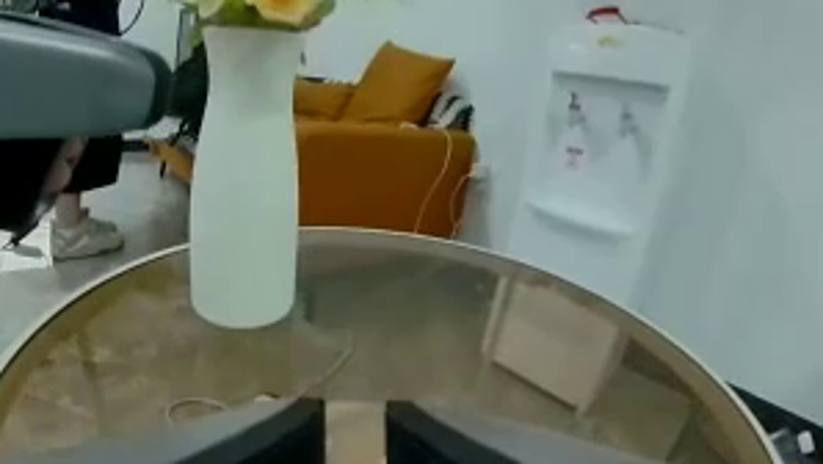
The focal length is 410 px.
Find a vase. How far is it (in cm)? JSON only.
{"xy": [247, 164], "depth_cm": 30.2}
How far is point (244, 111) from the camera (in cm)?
29.4
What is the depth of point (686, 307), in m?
0.893
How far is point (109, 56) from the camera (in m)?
0.096
